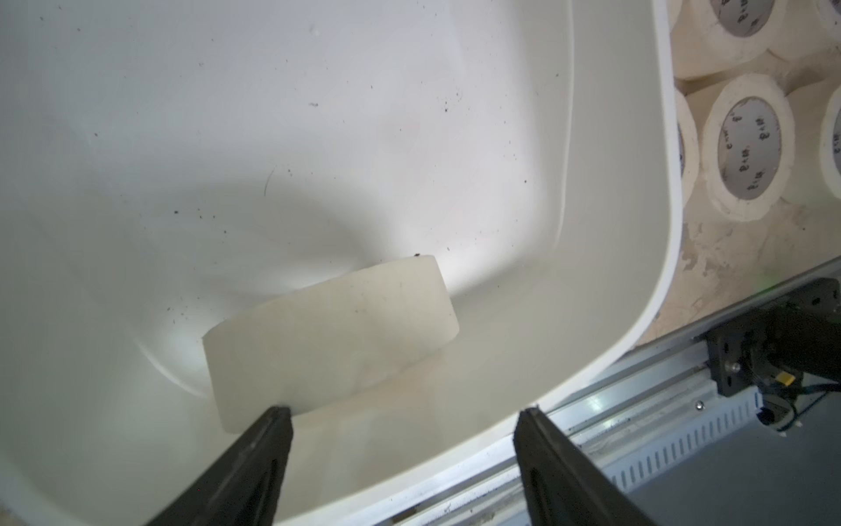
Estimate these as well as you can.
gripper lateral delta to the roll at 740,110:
right 0.291 m
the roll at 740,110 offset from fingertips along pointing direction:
0.220 m
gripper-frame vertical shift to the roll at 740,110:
up 0.078 m
